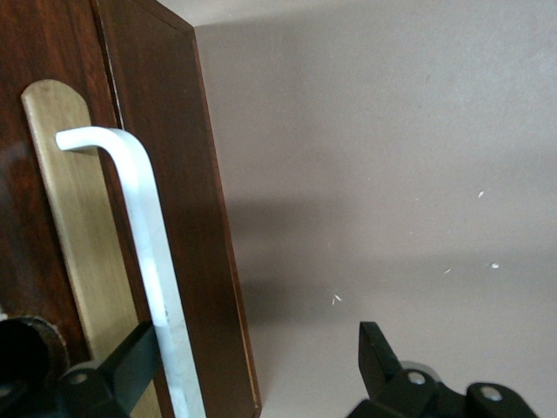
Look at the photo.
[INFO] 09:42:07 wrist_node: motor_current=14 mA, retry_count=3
Prompt: how far away is the white handle at (152, 262) from the camera in this shot
Response: 13.1cm.

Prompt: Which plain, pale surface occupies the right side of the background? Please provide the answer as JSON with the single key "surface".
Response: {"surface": "wall"}

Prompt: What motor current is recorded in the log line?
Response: The recorded motor current is 14 mA.

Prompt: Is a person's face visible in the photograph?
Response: No, there is none.

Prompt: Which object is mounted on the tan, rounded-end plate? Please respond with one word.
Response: Handle

